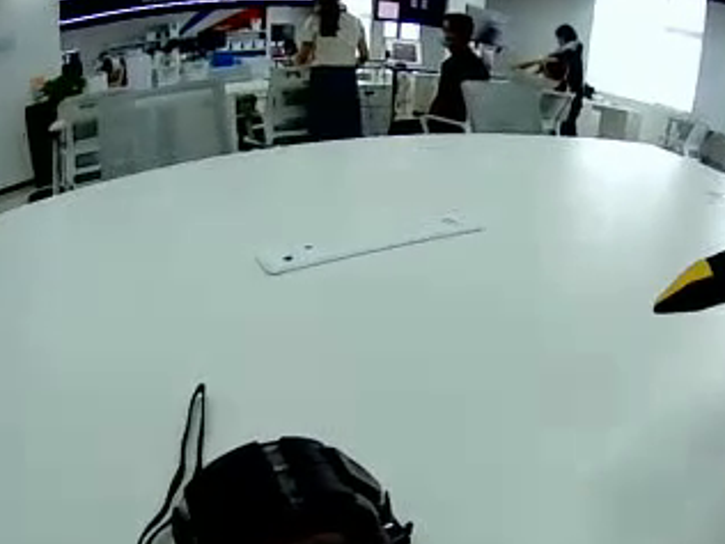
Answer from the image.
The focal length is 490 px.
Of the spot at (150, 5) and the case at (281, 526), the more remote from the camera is the spot at (150, 5).
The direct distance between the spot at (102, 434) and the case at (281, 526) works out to 20 centimetres.
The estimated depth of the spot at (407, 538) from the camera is 21 centimetres.
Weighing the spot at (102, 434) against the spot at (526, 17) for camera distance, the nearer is the spot at (102, 434).
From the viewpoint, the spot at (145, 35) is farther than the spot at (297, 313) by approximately 515 centimetres.
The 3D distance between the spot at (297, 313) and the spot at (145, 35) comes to 678 centimetres.
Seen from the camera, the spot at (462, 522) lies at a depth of 23 centimetres.
